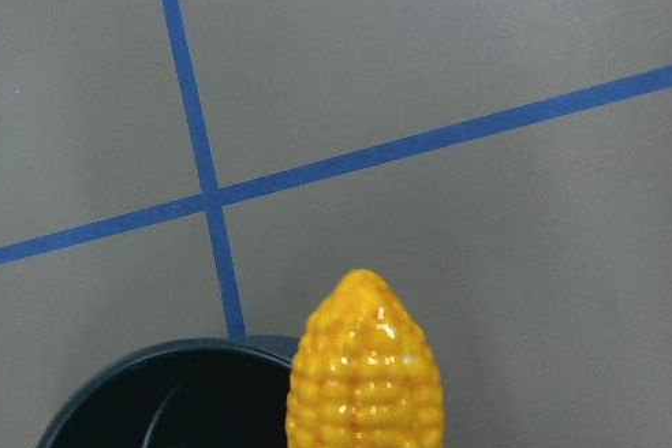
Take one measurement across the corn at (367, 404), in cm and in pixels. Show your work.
True size ≈ 3.6 cm
Opposite edges: (287, 404), (443, 404)
Apparent size = 443 − 287 = 156 px
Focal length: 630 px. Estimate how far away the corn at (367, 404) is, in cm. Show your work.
Depth = focal length × true size / apparent size = 630 × 3.6 / 156 = 14.5 cm
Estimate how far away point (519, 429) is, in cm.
29.9
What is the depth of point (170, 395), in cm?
33.8
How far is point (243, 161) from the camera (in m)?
0.346
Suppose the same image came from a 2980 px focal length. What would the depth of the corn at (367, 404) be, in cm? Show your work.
Depth = focal length × true size / apparent size = 2980 × 3.6 / 156 = 68.8 cm
